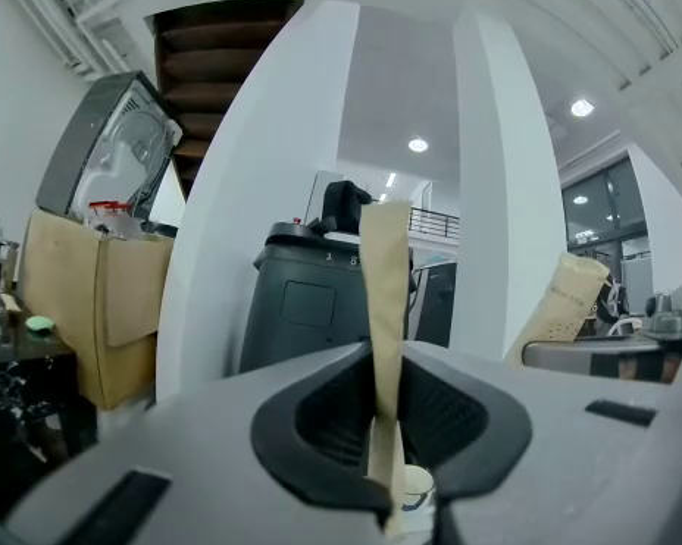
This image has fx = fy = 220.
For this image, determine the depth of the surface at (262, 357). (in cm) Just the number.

67.1

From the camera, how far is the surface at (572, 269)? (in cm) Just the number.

12.3

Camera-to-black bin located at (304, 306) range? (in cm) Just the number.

67.7

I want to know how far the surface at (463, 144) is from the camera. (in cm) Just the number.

61.4

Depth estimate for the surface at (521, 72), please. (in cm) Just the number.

41.3

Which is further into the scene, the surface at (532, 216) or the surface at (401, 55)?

surface at (401, 55)

